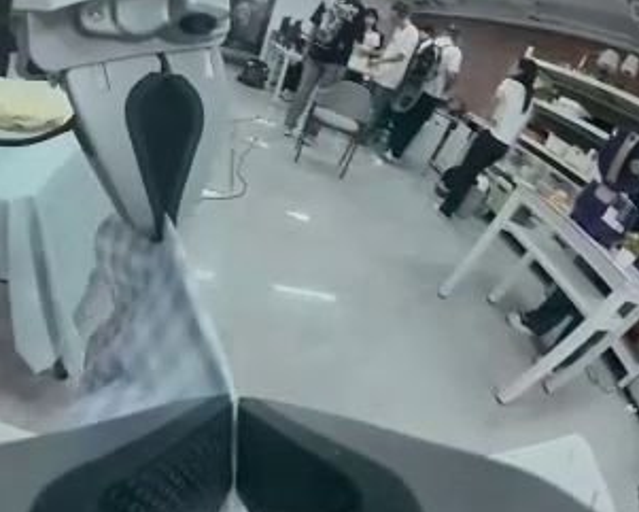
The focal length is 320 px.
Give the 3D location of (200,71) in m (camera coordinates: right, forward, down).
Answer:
(-0.061, 0.148, -0.101)

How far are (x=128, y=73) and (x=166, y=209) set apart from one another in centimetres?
8.1

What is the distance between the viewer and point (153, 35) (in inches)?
4.48

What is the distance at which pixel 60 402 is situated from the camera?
2.166 ft

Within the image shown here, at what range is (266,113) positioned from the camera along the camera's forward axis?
3554 millimetres

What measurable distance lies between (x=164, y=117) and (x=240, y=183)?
6.415 ft

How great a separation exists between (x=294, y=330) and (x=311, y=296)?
24.2cm

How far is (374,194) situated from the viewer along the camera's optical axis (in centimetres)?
277.9

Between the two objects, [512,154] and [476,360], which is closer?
[476,360]

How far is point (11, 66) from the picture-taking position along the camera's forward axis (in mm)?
903

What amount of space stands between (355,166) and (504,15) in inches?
147.18

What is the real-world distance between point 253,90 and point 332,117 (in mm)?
2464

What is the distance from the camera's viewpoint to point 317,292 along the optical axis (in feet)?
4.978

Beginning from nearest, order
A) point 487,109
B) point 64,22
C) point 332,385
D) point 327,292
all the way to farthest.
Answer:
point 64,22
point 332,385
point 327,292
point 487,109

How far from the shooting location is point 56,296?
0.472 metres

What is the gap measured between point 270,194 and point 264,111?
2063mm

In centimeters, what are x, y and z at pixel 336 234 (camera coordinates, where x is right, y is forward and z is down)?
(10.7, 199.9, -13.1)

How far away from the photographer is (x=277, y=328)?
1243 millimetres

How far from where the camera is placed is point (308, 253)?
5.672 ft

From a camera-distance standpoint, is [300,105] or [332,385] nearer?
[332,385]

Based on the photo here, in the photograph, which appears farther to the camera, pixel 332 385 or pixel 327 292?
pixel 327 292

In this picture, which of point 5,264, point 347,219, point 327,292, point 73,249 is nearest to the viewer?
point 5,264

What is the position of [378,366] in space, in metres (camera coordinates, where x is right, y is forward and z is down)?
(0.253, 1.315, 0.452)
